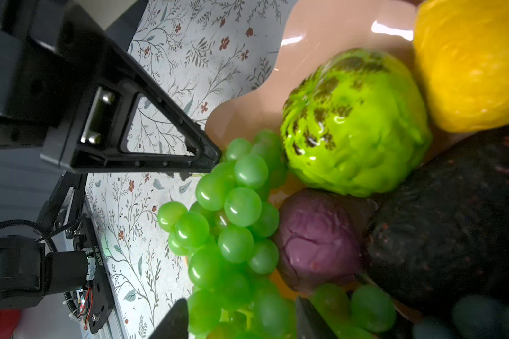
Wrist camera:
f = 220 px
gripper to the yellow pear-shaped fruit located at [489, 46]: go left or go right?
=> With respect to the fingers, the yellow pear-shaped fruit located at [489, 46] is located on the right.
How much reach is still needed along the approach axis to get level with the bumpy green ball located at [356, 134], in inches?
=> The remaining forward travel before the fingers are even with the bumpy green ball located at [356, 134] is 1.1 inches.
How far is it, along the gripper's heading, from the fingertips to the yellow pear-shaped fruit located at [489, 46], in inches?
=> To be level with the yellow pear-shaped fruit located at [489, 46], the gripper must still advance 1.1 inches.
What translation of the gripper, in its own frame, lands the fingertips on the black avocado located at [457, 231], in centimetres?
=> Measured from the fingertips in the gripper's frame, the black avocado located at [457, 231] lies 8.5 centimetres right, 3.5 centimetres up and 0.6 centimetres forward.
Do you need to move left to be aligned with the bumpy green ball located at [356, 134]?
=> No
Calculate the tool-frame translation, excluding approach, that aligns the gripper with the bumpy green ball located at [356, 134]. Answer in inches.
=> The sideways and vertical offset from the gripper's axis to the bumpy green ball located at [356, 134] is 1.9 inches right and 2.6 inches up.
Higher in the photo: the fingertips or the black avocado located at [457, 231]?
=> The black avocado located at [457, 231] is higher in the photo.
